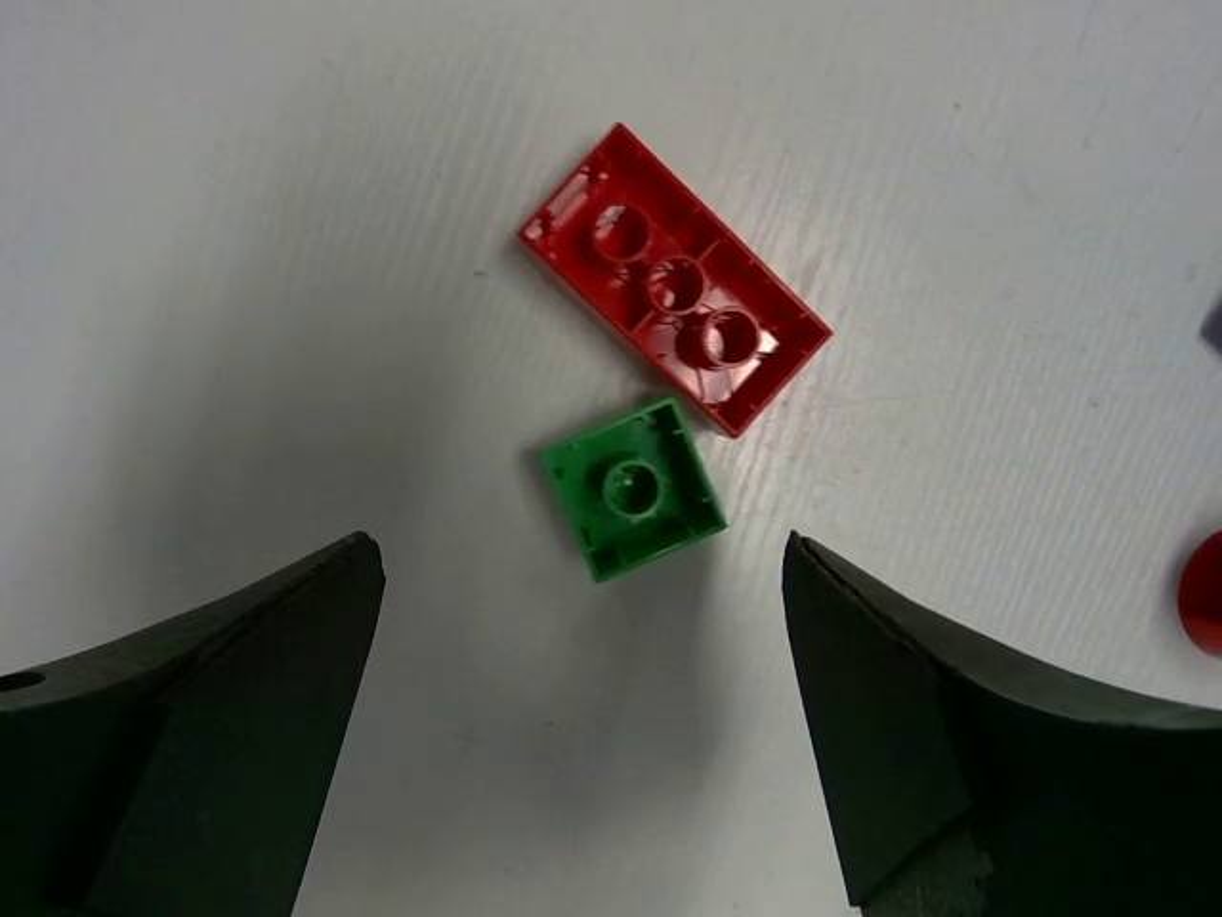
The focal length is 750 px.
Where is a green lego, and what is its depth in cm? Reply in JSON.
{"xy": [631, 478], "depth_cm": 16.4}
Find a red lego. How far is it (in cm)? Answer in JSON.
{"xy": [621, 230], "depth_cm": 15.8}
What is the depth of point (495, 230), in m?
0.175
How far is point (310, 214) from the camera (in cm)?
17.1
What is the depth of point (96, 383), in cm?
17.1
